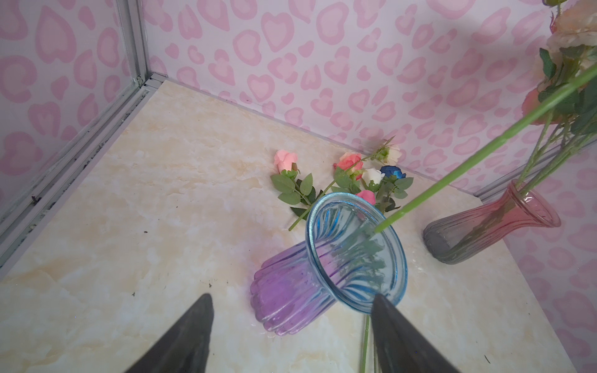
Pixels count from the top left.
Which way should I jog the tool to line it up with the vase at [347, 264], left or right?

right

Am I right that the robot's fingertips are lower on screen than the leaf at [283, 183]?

yes

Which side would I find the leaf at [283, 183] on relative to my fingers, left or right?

left

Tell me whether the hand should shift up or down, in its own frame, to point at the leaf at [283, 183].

down

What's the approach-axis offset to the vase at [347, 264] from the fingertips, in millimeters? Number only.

94

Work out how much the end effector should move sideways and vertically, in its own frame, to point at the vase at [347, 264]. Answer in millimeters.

right: 59 and down: 75

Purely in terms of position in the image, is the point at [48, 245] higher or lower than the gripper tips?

higher

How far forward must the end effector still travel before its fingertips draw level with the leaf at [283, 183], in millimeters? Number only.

346

